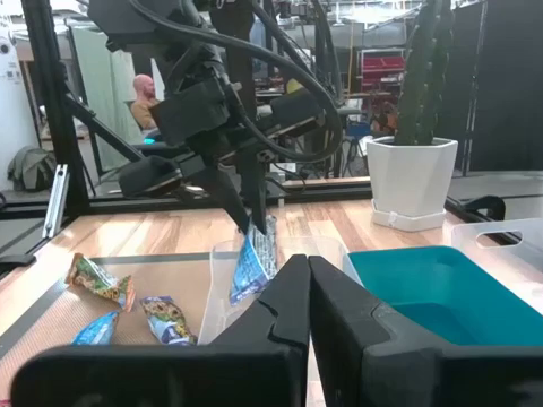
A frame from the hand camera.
The camera is separated from the point at column 427, row 159 by 58.1 cm.
The distance of the point at column 302, row 230 from the point at column 247, row 232 is about 31.6 cm.
The camera is separated from the point at column 534, row 102 by 331.9 cm.
The point at column 302, row 230 has a depth from the camera of 63.3 cm.
